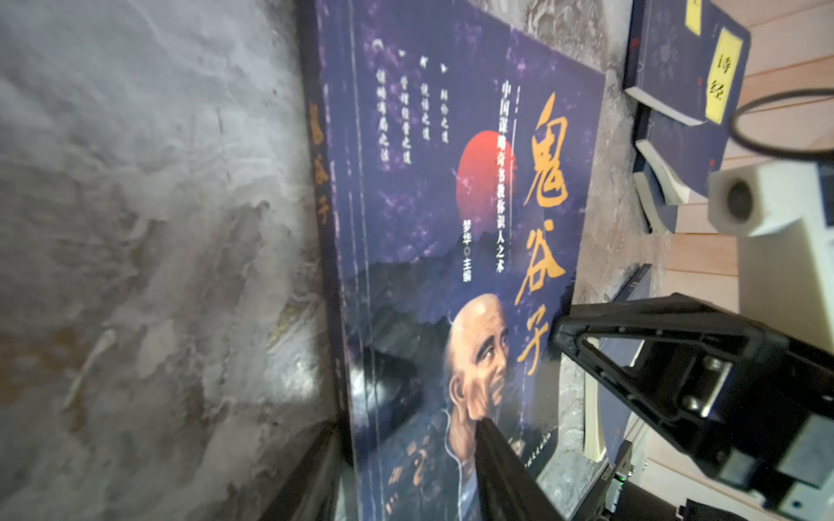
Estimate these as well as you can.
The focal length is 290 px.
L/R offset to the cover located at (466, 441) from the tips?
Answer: Right 2.5 centimeters
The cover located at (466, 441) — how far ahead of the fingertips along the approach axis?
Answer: 1.9 centimeters
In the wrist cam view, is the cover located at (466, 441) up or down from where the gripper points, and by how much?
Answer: Down 3.4 centimeters
